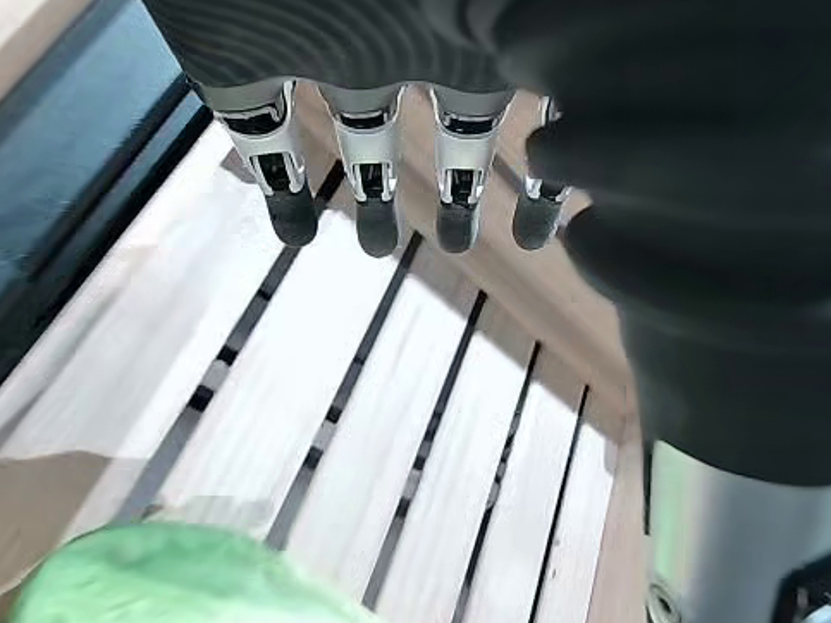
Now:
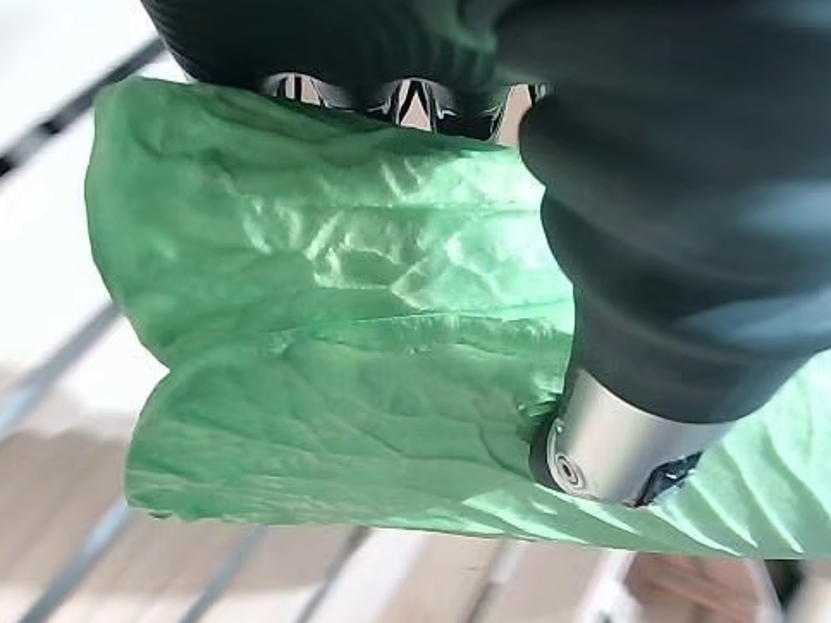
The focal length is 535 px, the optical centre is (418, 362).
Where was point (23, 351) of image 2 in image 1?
[276, 480]
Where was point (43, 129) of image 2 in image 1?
[260, 303]
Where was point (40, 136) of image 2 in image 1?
[259, 309]
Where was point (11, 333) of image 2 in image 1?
[266, 467]
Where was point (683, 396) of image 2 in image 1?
on the gripper
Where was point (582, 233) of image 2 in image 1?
on the gripper
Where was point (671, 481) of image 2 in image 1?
on the gripper
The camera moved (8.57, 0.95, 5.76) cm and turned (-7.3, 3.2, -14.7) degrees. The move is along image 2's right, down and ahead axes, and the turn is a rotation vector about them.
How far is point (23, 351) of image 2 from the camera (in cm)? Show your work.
In image 1: (276, 480)
Lens distortion: small
Corrected for the turn = (276, 480) rotated by (7.3, -3.2, 14.7) degrees = (229, 369)
Disparity in x = 229 - 23 = 206 px
Pixels from centre = 229 - 418 = -189 px
Depth = (focal length * move right - pixels from centre * move ahead) / disparity = (535 * 8.57 - (-189) * 5.76) / 206 = (4584.95 - (-1088.64)) / 206 = 5673.59 / 206 = 27.5 cm
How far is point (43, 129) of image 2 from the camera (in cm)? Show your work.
In image 1: (260, 303)
Lens distortion: small
Corrected for the turn = (260, 303) rotated by (7.3, -3.2, 14.7) degrees = (253, 187)
Disparity in x = 253 - 43 = 210 px
Pixels from centre = 253 - 418 = -165 px
Depth = (focal length * move right - pixels from centre * move ahead) / disparity = (535 * 8.57 - (-165) * 5.76) / 210 = (4584.95 - (-950.4)) / 210 = 5535.35 / 210 = 26.4 cm
